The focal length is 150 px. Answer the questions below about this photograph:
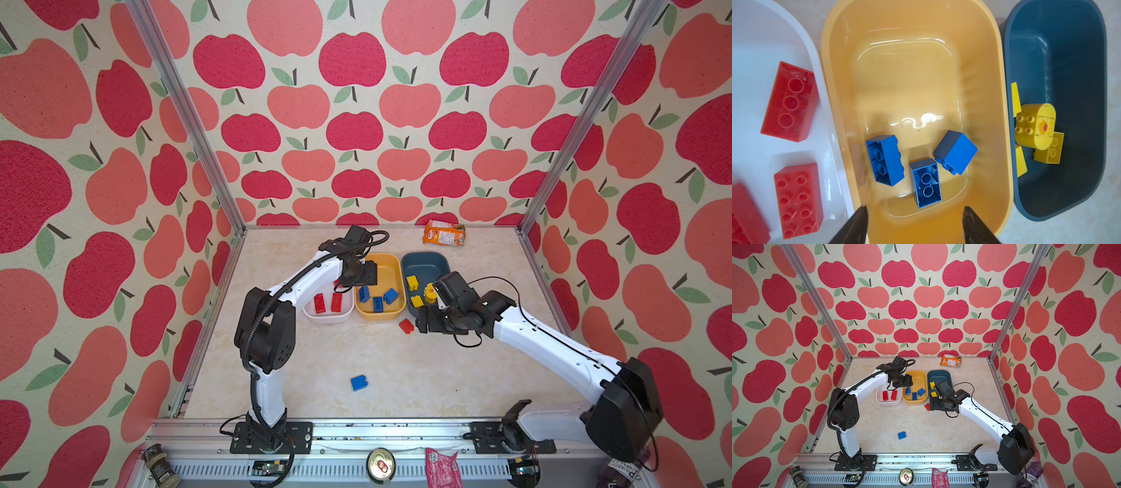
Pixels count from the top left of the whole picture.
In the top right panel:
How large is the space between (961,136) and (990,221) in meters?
0.100

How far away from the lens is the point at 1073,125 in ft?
0.851

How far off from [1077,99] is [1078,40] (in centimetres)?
7.8

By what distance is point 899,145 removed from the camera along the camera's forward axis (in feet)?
0.645

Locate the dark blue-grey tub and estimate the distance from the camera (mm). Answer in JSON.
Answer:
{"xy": [1055, 50], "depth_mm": 260}

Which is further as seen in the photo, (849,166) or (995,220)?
(995,220)

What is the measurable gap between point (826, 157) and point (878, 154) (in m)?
0.059

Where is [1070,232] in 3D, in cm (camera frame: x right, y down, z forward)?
(29.1, 21.1, 33.3)

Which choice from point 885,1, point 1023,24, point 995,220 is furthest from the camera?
point 1023,24

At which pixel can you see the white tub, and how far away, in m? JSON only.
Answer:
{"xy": [733, 50], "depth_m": 0.132}

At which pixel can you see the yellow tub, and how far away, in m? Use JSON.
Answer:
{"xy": [912, 74], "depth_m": 0.196}

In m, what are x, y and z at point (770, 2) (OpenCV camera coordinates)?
(-0.103, -0.073, 0.096)

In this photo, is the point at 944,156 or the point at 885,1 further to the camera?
the point at 944,156

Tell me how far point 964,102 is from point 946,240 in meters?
0.160

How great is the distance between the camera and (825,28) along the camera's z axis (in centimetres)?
10.7

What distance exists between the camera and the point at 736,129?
13.8 centimetres

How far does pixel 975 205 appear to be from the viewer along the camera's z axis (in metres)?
0.211

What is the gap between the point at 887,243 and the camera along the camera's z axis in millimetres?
162

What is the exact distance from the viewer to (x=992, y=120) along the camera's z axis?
18.3 cm

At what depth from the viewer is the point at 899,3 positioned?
13.4 centimetres
